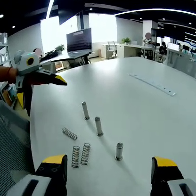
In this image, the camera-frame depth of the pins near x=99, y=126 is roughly twenty-three centimetres.
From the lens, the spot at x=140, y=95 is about thirty-nine centimetres away.
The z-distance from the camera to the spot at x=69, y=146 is twenty-three centimetres.
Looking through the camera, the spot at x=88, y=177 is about sixteen centimetres away.
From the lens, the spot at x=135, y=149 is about twenty centimetres away.
